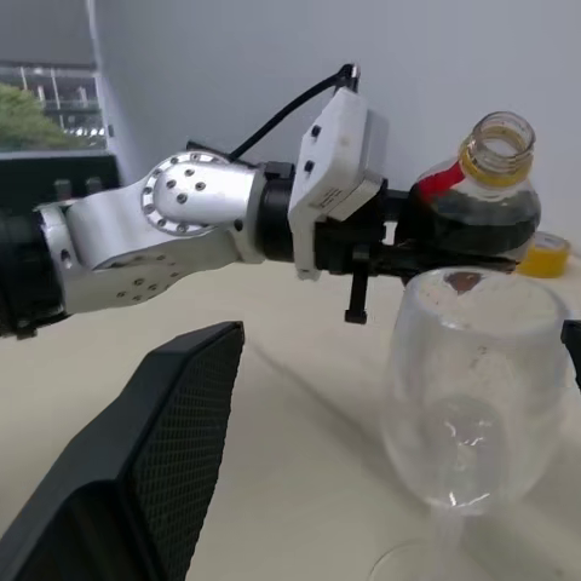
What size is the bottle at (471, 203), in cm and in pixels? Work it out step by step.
Real span ≈ 6.8 cm
Endpoints: (462, 254), (488, 115)
Span in the image = √((488 - 462)² + (254 - 115)²) = 141 px
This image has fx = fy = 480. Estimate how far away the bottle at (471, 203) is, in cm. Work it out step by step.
Depth = focal length · real span / span in the image = 480 · 6.8 / 141 = 23.1 cm
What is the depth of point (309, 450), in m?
0.339
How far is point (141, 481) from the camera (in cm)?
5.9
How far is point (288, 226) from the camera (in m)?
0.259
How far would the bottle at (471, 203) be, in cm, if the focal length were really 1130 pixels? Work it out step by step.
Depth = focal length · real span / span in the image = 1130 · 6.8 / 141 = 54.5 cm
